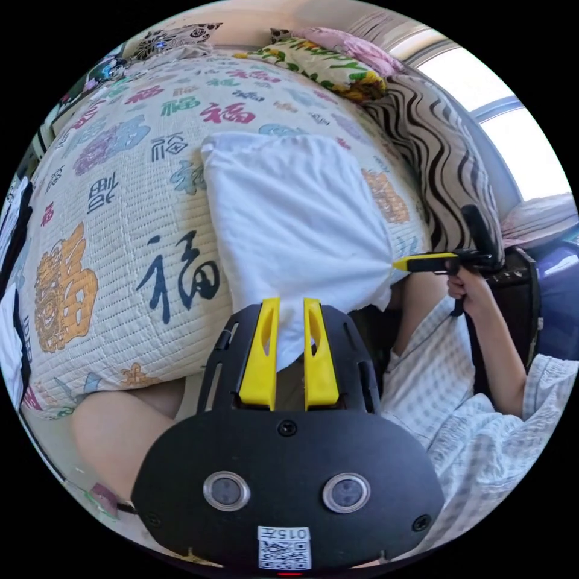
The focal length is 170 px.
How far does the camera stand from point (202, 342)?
0.178m

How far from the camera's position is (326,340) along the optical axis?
0.086 meters

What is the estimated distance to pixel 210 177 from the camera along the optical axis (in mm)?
171

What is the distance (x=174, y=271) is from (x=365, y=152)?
0.555 metres

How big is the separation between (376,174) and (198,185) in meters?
0.431

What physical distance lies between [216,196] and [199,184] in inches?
2.12

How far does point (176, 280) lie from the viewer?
0.532 ft

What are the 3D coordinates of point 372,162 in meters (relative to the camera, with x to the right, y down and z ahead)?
(0.230, -0.381, 0.363)

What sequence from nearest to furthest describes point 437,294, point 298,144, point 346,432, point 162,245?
point 346,432
point 162,245
point 298,144
point 437,294

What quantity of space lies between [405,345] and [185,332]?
1.294 feet

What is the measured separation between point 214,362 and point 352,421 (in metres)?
0.065

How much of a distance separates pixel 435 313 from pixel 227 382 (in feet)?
1.268

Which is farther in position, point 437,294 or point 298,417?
point 437,294

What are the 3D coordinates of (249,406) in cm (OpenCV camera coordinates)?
(-1.8, 4.6, 6.1)

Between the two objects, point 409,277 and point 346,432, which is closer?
point 346,432

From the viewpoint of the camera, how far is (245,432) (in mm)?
43

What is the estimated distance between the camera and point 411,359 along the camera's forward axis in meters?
0.245

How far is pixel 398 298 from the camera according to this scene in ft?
1.355

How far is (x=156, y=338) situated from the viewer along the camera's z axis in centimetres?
15.0

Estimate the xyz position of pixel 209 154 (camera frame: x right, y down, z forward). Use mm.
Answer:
(-123, -211, 180)

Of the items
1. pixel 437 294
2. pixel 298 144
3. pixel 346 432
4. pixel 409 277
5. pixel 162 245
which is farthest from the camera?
pixel 409 277

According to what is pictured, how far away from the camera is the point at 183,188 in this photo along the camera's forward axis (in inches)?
6.81
